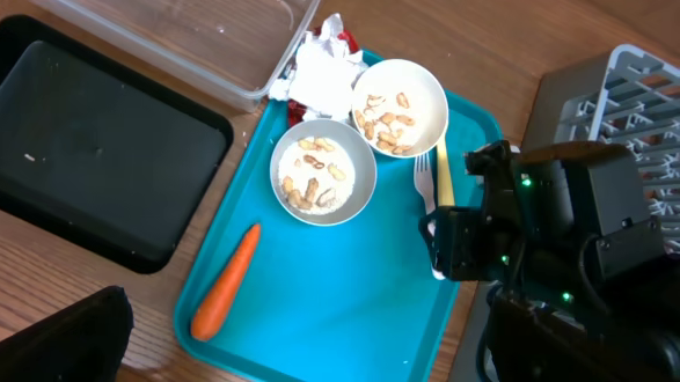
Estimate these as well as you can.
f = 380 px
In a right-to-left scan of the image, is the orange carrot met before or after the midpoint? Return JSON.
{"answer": "after"}

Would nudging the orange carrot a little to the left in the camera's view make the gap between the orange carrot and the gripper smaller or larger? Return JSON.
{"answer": "larger"}

